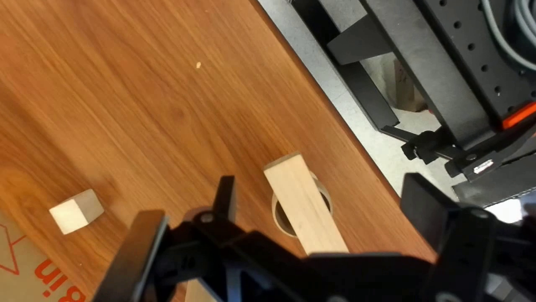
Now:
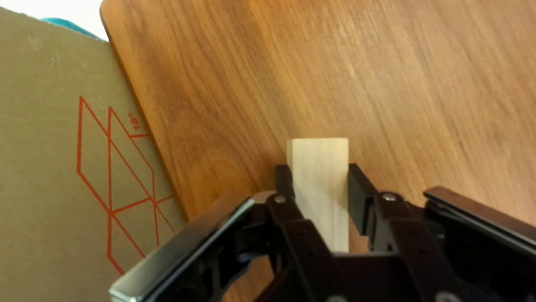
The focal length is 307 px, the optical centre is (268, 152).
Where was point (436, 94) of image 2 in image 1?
[131, 92]
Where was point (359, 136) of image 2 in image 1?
[92, 134]
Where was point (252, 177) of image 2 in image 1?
[35, 179]
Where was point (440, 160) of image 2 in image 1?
[149, 137]
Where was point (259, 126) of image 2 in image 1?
[25, 143]
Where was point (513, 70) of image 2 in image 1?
[175, 62]
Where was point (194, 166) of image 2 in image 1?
out of view
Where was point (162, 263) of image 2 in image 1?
on the gripper
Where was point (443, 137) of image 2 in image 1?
[146, 121]
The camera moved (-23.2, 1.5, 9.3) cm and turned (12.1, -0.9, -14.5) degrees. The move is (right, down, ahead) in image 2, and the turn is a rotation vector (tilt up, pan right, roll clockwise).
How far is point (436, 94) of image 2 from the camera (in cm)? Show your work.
In image 1: (131, 92)
Lens distortion: small
With the camera's turn undone = (131, 92) rotated by (-12.1, 0.9, 14.5) degrees = (151, 127)
Disparity in x = 151 - 436 = -285 px
Pixels from centre = 151 - 268 = -117 px
Depth = (focal length × move right - pixels from centre × move ahead) / disparity = (307 × (-23.2) - (-117) × 9.3) / (-285) = (-7122.4 - (-1088.1)) / (-285) = -6034.3 / (-285) = 21.2 cm
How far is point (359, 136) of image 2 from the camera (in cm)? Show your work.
In image 1: (92, 134)
Lens distortion: small
With the camera's turn undone = (92, 134) rotated by (-12.1, 0.9, 14.5) degrees = (101, 156)
Disparity in x = 101 - 359 = -258 px
Pixels from centre = 101 - 268 = -167 px
Depth = (focal length × move right - pixels from centre × move ahead) / disparity = (307 × (-23.2) - (-167) × 9.3) / (-258) = (-7122.4 - (-1553.1)) / (-258) = -5569.3 / (-258) = 21.6 cm
